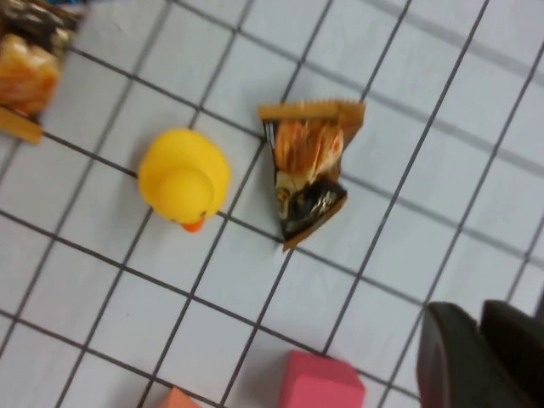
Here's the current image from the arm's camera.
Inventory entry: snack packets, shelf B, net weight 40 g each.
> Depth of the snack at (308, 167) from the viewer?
Approx. 266 mm.
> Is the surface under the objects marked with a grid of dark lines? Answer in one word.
Yes
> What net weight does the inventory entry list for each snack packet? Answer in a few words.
40 g each
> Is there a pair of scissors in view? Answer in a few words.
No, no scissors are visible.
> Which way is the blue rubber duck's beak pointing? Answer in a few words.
The duck is yellow, not blue; its beak points toward the bottom of the photo.
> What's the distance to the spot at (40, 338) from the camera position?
Approx. 294 mm.
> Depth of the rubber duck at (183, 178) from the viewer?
Approx. 256 mm.
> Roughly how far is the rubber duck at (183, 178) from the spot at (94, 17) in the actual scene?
Approx. 118 mm.
